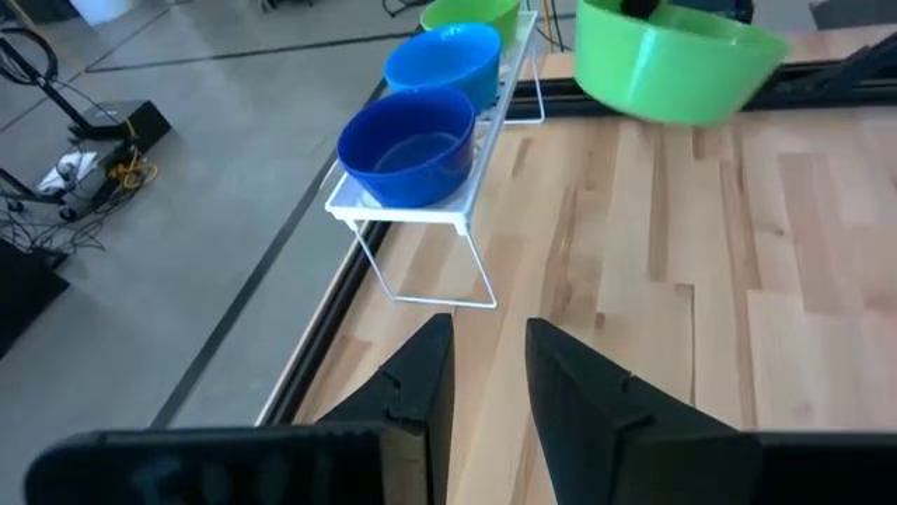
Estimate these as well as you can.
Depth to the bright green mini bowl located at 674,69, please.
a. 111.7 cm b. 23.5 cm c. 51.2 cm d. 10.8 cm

b. 23.5 cm

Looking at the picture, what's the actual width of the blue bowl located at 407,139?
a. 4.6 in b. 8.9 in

a. 4.6 in

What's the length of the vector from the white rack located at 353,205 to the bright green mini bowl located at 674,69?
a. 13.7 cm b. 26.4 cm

b. 26.4 cm

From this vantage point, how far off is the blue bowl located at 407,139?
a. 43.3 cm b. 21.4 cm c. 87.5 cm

a. 43.3 cm

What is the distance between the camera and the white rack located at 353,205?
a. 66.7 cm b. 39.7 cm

b. 39.7 cm

